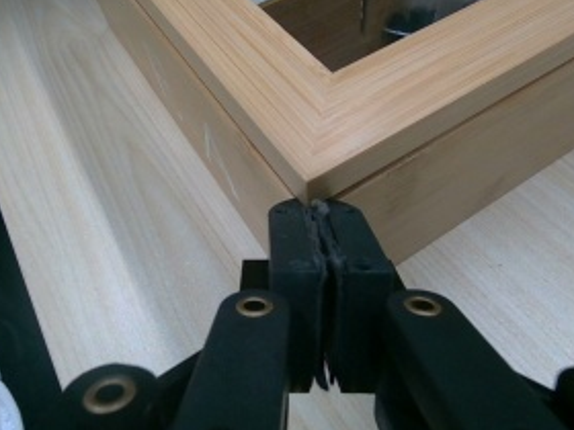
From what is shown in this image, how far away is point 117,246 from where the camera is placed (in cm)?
19.2

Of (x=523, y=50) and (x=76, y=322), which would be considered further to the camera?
(x=76, y=322)

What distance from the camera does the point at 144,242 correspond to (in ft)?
0.631

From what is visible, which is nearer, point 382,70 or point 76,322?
point 382,70

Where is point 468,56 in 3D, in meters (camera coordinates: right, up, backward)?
(0.046, 0.040, -0.114)

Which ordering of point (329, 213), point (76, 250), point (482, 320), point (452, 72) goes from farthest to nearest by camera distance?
1. point (76, 250)
2. point (482, 320)
3. point (452, 72)
4. point (329, 213)

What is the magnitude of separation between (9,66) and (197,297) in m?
0.202

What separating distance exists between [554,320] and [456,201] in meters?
0.056

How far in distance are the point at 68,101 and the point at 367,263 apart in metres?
0.226

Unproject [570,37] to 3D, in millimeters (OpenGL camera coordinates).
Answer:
(74, 46, -117)

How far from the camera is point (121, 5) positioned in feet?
0.623

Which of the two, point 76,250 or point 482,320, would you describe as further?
point 76,250

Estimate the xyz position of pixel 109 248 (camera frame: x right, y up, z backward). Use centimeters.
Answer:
(-7.7, -1.5, -19.2)

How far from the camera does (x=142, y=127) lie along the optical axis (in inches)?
8.95

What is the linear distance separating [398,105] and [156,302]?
0.402 ft

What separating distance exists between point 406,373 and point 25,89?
10.58 inches

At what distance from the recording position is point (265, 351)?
6.1cm

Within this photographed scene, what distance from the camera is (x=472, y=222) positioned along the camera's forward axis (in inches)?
7.36

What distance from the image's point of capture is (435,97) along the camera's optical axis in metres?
0.107

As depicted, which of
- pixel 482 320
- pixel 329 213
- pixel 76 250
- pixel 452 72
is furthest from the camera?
pixel 76 250

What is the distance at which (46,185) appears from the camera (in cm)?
21.3

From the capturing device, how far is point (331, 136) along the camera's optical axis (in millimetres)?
103

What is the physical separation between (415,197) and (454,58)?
0.136 ft
